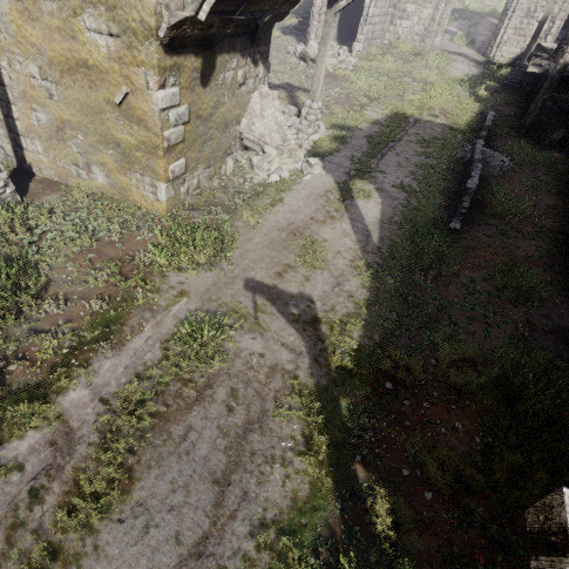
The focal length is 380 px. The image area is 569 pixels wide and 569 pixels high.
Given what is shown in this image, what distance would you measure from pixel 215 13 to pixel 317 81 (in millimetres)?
6199

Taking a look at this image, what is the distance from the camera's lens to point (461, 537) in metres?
5.23

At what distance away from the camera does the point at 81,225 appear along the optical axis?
886 centimetres

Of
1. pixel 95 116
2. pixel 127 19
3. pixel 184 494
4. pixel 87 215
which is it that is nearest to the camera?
pixel 184 494

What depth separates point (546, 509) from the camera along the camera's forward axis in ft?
3.47

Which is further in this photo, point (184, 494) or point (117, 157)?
point (117, 157)

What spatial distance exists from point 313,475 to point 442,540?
1825 mm

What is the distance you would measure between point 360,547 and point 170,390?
3467mm

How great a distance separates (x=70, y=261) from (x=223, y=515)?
6260 mm

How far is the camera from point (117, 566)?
14.2ft

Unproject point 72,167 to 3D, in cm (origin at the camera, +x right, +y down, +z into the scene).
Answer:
(-586, -323, 993)

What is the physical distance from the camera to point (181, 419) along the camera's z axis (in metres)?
5.73

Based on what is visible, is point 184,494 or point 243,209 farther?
point 243,209

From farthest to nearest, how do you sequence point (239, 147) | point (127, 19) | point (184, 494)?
point (239, 147), point (127, 19), point (184, 494)

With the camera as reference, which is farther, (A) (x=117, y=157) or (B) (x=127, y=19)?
(A) (x=117, y=157)

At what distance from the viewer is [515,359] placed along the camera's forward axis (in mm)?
6995

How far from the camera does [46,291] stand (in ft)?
24.8

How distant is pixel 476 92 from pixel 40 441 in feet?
75.7

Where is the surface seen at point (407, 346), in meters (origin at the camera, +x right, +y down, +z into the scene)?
(2.39, 1.22, 7.57)

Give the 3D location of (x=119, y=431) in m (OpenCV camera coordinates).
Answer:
(-2.46, 2.16, 5.44)

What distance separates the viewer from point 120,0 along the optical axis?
6.95 m

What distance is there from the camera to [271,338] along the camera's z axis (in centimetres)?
711

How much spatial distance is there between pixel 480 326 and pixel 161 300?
6.70 metres
